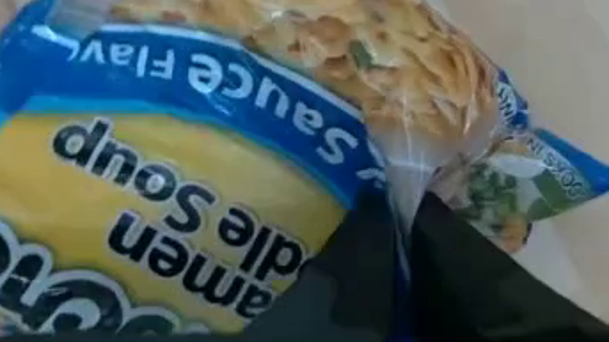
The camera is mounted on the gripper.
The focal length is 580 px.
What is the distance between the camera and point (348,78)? 90 millimetres
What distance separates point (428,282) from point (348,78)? 33 millimetres
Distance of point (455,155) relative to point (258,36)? 37 millimetres
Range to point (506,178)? 102 millimetres
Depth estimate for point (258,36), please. 90 millimetres
